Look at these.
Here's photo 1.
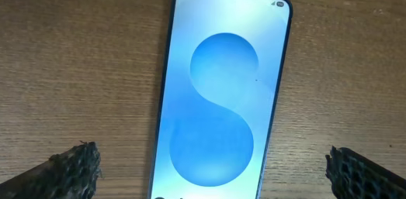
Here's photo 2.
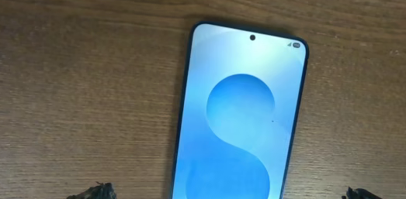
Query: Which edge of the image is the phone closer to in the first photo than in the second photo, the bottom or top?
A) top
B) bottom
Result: A
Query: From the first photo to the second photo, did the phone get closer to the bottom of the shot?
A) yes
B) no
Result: A
